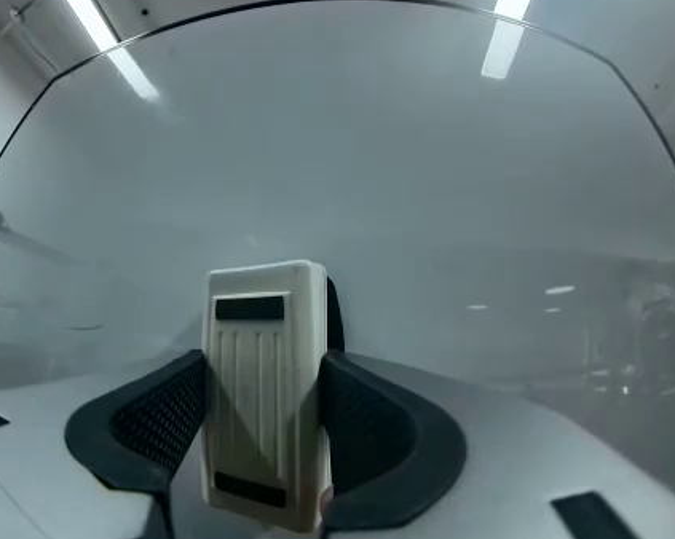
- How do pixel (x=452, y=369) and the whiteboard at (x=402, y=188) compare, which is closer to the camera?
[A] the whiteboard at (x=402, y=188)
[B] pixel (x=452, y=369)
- B
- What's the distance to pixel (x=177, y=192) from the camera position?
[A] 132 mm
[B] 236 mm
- A
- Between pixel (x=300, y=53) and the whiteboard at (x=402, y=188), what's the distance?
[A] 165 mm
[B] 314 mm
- A
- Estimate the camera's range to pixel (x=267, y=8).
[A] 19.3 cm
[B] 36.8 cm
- A
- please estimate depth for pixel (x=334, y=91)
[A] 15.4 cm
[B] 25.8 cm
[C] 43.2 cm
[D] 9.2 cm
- A
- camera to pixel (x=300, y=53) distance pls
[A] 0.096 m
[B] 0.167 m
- B
